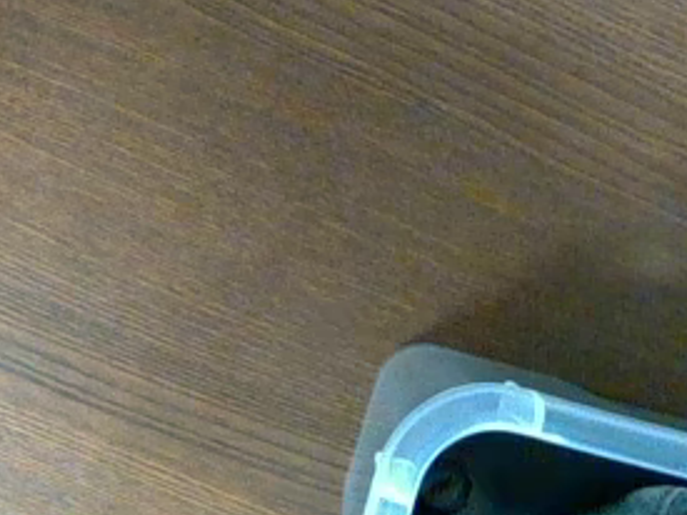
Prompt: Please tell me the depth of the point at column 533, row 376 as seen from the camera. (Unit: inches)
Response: 13.5 inches.

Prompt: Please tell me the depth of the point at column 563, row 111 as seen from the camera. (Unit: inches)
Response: 13.0 inches.

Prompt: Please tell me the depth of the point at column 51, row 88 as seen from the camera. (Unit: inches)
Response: 12.3 inches.

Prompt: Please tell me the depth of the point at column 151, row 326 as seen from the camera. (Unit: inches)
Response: 12.9 inches.

